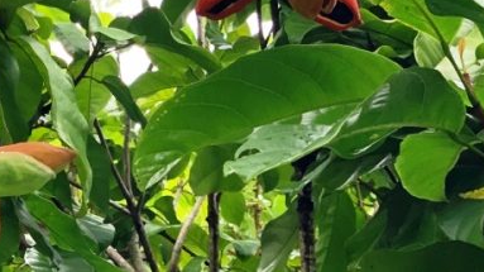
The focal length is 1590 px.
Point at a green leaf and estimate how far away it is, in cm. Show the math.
Location: (255, 100)
Endpoints: (137, 146), (382, 57)
Span in pixels = sqrt((382 - 137)^2 + (146 - 57)^2) = 261 px
True span ≈ 20.0 cm
Depth = focal length * true span / span in pixels = 1590 * 20.0 / 261 = 121.8 cm
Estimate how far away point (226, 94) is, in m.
1.22
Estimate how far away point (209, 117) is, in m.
1.22
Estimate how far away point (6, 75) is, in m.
1.23
